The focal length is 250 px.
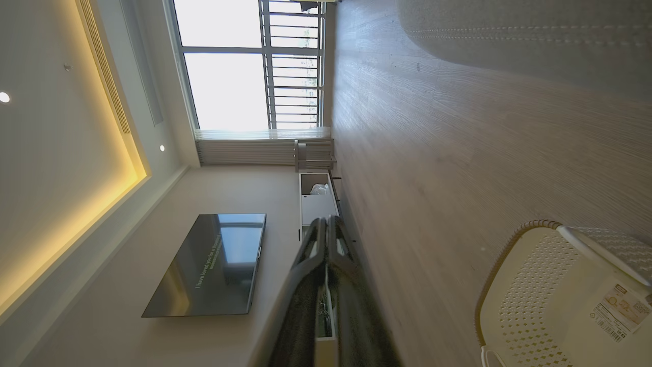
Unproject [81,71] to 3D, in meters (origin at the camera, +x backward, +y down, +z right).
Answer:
(-2.137, -0.984, -2.168)

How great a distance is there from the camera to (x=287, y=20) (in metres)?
2.998

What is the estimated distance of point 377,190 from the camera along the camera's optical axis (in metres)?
1.635

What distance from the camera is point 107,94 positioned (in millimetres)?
2406

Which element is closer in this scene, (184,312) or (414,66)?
(414,66)

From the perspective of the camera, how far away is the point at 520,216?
56.2 centimetres

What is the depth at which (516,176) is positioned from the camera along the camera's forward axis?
1.867ft

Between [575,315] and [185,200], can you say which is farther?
[185,200]

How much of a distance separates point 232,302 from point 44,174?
6.029ft

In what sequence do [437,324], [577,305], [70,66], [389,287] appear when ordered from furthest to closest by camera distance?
[70,66] > [389,287] > [437,324] > [577,305]

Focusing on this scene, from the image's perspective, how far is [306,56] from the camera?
10.501ft

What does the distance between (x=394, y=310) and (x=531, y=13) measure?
1523 millimetres

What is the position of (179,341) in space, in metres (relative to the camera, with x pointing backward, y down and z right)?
(-1.539, 0.999, -0.913)

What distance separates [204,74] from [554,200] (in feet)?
11.997

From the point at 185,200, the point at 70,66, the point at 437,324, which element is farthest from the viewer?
the point at 185,200

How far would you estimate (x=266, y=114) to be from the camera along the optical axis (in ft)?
11.523

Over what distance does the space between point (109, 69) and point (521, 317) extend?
10.660 feet

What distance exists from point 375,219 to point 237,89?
2659 millimetres

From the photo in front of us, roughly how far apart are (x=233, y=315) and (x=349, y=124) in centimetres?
181.3

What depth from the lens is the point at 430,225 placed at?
97.7 centimetres

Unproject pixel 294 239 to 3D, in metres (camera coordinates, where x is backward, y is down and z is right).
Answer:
(-2.269, 0.522, -0.273)

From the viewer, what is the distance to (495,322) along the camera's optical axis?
17.27 inches

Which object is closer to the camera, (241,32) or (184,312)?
(184,312)
